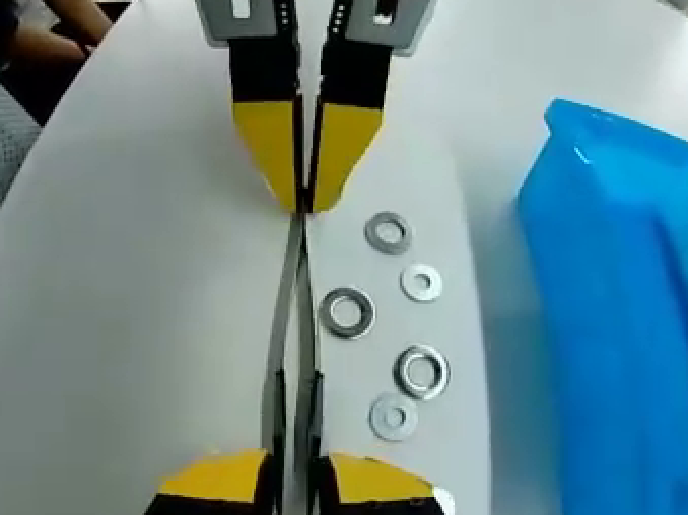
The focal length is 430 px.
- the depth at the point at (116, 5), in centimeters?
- approx. 64.4 centimeters
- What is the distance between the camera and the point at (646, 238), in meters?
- approx. 0.189 meters
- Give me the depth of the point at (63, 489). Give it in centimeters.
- approx. 10.2 centimeters
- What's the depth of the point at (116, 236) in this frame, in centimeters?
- approx. 15.5 centimeters
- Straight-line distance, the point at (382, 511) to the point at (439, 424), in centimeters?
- approx. 6.1 centimeters
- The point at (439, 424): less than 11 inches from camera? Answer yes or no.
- yes
